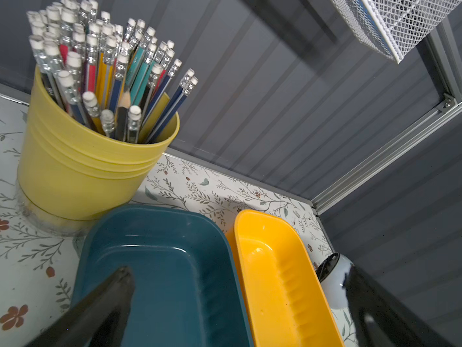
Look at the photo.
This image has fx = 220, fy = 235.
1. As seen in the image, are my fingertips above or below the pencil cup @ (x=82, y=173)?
Below.
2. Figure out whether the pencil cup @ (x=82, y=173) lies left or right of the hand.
Left.
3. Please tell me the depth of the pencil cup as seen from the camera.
Roughly 6.9 in.
